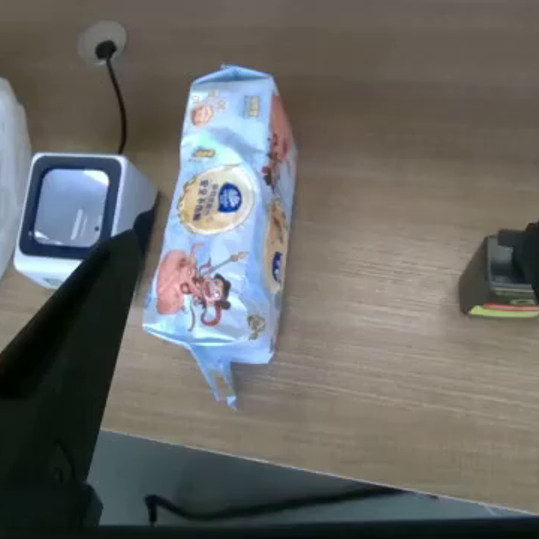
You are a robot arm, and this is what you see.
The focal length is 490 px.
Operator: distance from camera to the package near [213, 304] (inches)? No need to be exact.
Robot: 13
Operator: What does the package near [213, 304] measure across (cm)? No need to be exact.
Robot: 9
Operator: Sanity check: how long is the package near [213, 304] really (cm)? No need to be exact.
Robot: 24
